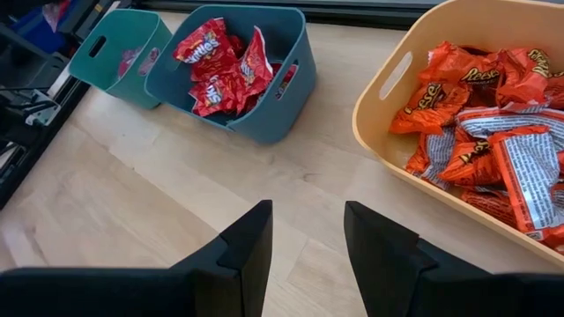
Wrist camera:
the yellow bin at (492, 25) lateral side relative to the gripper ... Right.
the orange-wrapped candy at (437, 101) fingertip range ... 189mm.
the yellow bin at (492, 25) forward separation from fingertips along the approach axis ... 142mm.
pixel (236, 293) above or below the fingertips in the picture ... Below.
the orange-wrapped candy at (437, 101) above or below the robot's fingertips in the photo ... Above.
